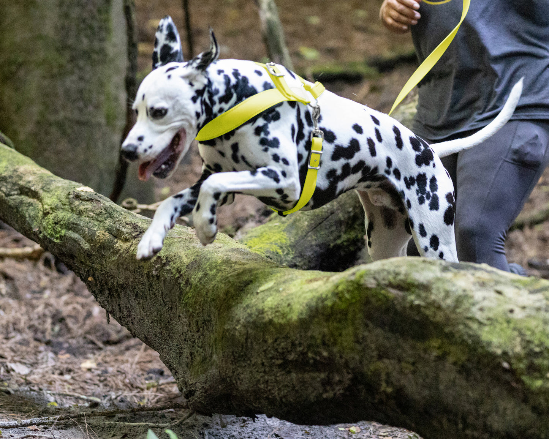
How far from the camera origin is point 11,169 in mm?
6723

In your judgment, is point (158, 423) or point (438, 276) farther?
point (158, 423)

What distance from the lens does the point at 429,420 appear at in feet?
10.2

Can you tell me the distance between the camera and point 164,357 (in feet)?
16.9

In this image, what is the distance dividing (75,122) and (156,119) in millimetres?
6241

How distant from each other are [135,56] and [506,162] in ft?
17.9

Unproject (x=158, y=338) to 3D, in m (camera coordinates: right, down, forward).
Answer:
(-0.61, 0.63, 5.18)

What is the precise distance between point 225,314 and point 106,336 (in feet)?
14.7

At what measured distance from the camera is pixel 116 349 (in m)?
8.12

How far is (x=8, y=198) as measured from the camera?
6496 millimetres

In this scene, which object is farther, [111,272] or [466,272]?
[111,272]

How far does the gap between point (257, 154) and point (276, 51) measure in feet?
27.1

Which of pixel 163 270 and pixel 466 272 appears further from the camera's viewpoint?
pixel 163 270

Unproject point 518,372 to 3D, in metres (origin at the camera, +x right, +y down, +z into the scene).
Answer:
(0.68, 0.43, 2.74)

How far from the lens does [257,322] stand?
12.5 feet

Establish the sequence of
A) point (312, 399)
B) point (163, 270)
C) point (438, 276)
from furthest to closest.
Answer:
point (163, 270)
point (312, 399)
point (438, 276)

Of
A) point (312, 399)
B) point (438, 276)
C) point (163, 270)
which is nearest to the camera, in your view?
point (438, 276)

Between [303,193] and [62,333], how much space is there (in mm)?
4495

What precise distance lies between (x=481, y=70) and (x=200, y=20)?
1440 cm

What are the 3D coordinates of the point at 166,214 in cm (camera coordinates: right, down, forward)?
(-44, -2, 400)

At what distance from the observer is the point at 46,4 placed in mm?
9164

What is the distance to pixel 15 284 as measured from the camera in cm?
911

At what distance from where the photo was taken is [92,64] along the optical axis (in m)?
9.68
